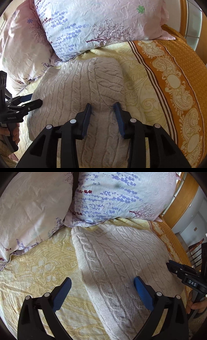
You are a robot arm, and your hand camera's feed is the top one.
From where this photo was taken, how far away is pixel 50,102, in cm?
12.8 centimetres
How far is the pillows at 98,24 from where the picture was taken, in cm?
16.4 centimetres
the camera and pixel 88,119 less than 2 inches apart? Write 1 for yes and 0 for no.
0
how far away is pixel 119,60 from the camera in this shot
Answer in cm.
19.1 centimetres
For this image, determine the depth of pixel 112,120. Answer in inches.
3.9 inches
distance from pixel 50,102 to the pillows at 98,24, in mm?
203 millimetres
